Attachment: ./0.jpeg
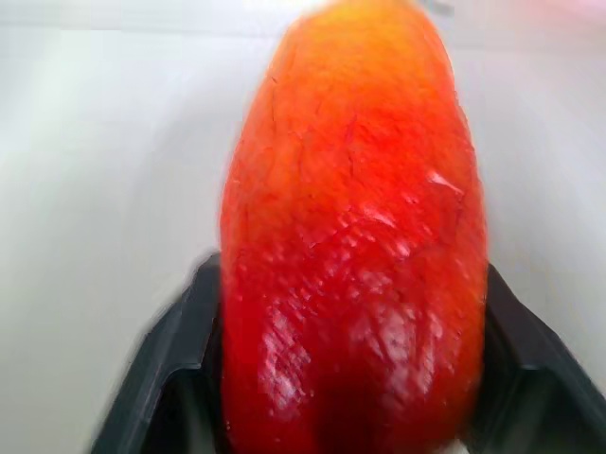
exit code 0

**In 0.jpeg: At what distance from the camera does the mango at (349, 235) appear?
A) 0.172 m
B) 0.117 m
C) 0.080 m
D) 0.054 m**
D) 0.054 m

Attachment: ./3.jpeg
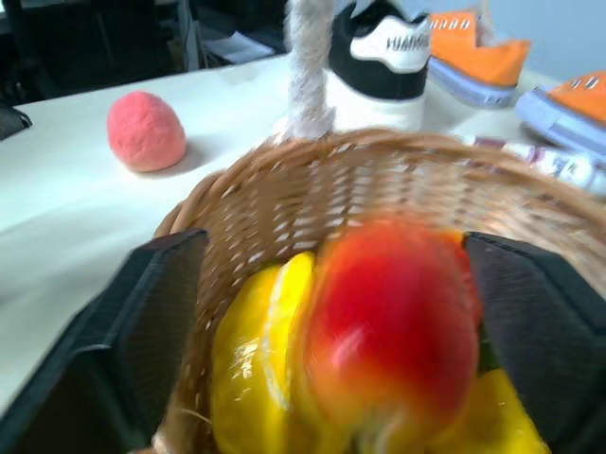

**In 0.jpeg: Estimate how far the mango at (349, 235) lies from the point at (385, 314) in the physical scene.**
0.012 m

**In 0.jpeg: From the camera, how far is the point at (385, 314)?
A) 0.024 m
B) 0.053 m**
B) 0.053 m

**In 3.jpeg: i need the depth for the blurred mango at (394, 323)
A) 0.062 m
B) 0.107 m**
B) 0.107 m

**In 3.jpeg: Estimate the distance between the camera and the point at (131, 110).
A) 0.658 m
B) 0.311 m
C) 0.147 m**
B) 0.311 m

